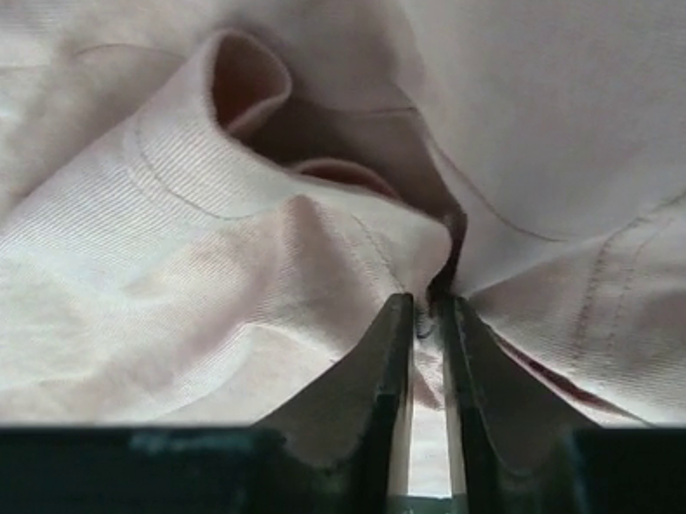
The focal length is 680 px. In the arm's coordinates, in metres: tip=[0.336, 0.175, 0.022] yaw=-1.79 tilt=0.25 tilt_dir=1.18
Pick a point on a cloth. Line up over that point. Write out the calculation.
Cloth: pixel (641, 39)
Spot straight below the gripper: (426, 309)
Offset right in the picture ~ 0.032 m
Offset up in the picture ~ 0.069 m
Picture right, in the arm's axes = (cos(yaw), sin(yaw)) = (cos(-1.79), sin(-1.79)) = (-0.217, -0.976)
Picture up, in the arm's axes = (-sin(yaw), cos(yaw)) = (0.976, -0.217)
Move = offset right * picture right + offset up * picture up = 0.032 * (-0.217, -0.976) + 0.069 * (0.976, -0.217) = (0.060, -0.046) m
Goal = tip + move = (0.336, 0.175) + (0.060, -0.046) = (0.396, 0.129) m
Distance to move = sqrt(0.060**2 + (-0.046)**2) = 0.076 m
Lined up before the move (within 0.02 m)? 0.076 >= 0.02, so no
